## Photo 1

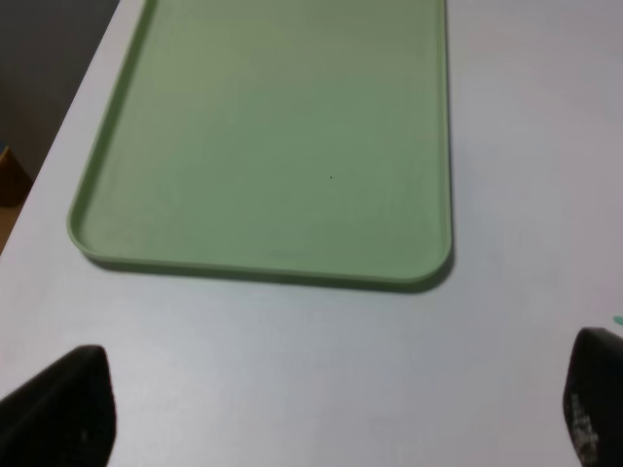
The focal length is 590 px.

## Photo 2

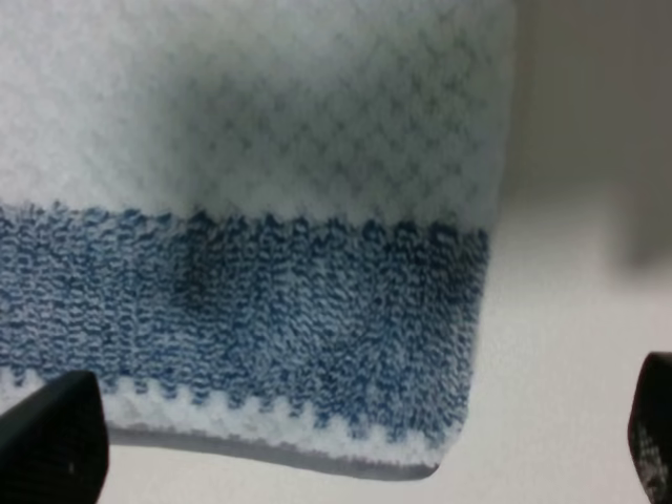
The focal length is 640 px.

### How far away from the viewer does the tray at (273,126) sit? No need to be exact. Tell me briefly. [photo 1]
That's 18 inches.

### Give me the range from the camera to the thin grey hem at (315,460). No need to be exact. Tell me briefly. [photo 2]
Around 6 inches.

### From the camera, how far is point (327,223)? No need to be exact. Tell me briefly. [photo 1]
Point (327,223) sits about 16 inches away.

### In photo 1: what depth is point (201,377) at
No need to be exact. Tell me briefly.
Close to 14 inches.

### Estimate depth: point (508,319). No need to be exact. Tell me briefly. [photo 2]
6 inches, roughly.

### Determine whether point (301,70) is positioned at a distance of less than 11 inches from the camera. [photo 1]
No.

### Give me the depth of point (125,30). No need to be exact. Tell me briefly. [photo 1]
Looks like 21 inches.

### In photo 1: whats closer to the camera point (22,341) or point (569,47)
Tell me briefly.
The closer one is point (22,341).

